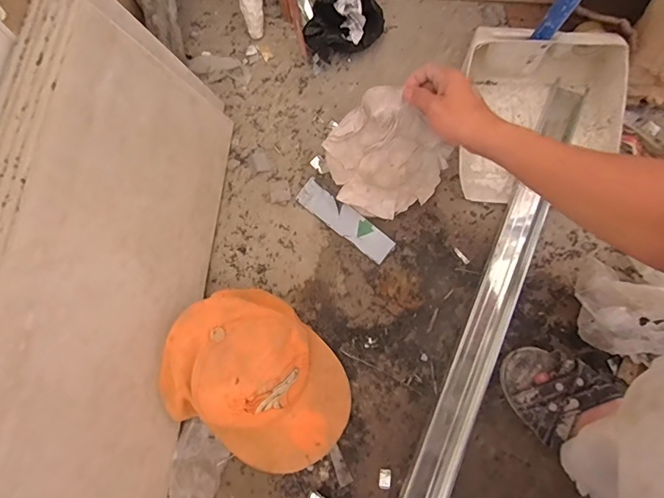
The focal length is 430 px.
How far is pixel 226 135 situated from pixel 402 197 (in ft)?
0.92

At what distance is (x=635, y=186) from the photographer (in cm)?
36.0

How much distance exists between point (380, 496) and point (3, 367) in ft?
1.42

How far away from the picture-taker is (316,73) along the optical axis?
697 millimetres

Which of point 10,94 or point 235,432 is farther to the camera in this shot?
point 235,432

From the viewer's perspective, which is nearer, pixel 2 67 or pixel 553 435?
pixel 2 67

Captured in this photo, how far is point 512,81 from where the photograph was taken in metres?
0.68

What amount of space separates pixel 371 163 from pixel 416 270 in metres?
0.17

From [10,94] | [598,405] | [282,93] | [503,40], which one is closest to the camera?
[10,94]

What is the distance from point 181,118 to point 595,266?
22.79 inches

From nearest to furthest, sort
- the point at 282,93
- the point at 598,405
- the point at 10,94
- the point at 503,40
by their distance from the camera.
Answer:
the point at 10,94
the point at 598,405
the point at 503,40
the point at 282,93

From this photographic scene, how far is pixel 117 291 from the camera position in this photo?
479mm

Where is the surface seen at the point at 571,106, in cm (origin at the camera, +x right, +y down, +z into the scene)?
(37.5, -22.4, 67.5)

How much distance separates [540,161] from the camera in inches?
16.14

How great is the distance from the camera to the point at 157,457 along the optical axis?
0.52 meters

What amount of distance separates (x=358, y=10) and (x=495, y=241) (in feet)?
1.28

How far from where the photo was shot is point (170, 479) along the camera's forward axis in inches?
20.92

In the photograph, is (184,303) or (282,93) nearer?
(184,303)

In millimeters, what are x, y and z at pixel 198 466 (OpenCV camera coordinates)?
(-166, 271, 536)

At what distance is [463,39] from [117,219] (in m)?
0.59

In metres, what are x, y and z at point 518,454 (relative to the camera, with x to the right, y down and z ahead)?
(0.239, 0.264, 0.554)

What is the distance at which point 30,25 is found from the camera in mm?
451

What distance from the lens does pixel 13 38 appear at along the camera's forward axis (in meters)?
0.44
